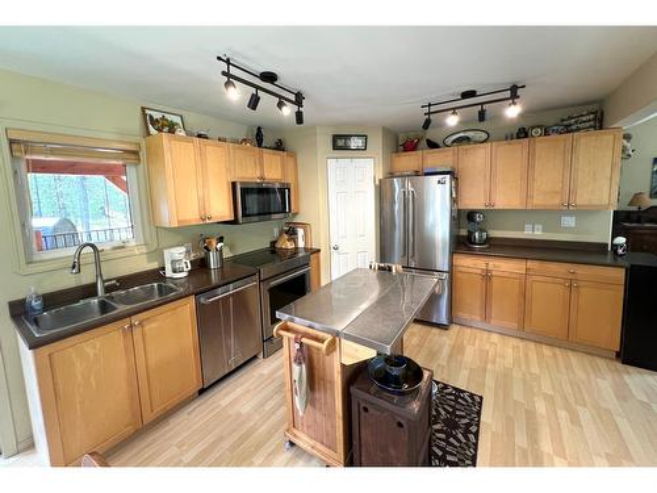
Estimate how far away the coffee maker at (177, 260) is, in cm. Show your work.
Edge pixels: (177, 246), (177, 278)
Actual size ~ 27.2 cm
Size in the image = 278 - 246 = 32 px
Focal length ~ 300 px
Depth = focal length * actual size / size in the image = 300 * 27.2 / 32 = 255.0 cm
